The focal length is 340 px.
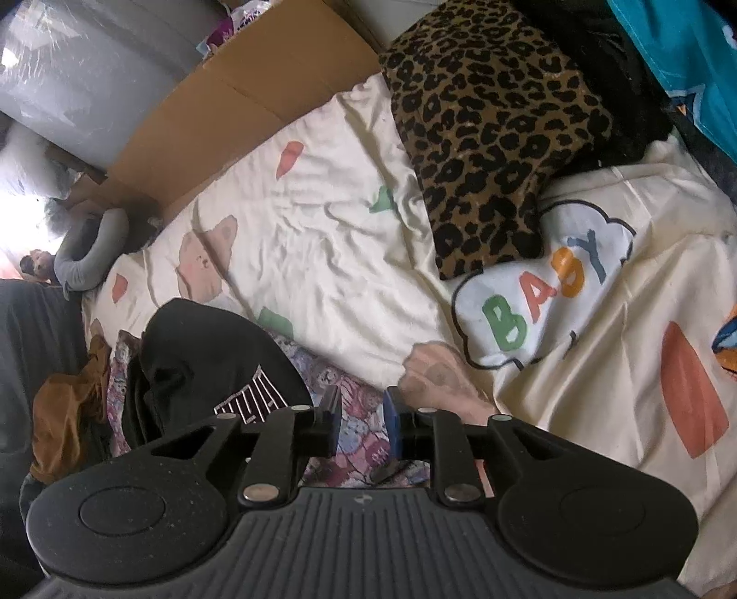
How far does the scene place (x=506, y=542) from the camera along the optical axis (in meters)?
0.04

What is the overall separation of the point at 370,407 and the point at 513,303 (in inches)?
5.87

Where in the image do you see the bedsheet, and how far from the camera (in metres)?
(322, 240), 0.399 metres

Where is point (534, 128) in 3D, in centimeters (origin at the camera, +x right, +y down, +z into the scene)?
(14.5, -15.6, 23.6)

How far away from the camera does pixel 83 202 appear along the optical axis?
0.73 metres

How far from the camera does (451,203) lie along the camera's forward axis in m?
0.28

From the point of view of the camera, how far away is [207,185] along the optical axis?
2.345 feet

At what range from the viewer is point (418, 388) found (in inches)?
10.93

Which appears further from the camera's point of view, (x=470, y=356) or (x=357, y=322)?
(x=357, y=322)

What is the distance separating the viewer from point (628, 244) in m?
0.21

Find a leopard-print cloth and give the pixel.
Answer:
(498, 129)

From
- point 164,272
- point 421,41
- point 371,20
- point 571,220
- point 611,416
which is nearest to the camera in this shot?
point 611,416

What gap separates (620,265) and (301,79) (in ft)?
1.74

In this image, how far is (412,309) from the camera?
296mm

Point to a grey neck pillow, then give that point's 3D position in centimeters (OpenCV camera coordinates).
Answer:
(90, 257), at (-74.9, -14.7, 70.5)

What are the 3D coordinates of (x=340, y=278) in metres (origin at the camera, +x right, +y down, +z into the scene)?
(-0.025, -0.036, 0.363)

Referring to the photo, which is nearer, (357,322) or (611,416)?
(611,416)

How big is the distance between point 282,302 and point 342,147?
22.8 cm

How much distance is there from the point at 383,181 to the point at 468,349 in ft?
0.69

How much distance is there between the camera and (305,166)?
475 millimetres
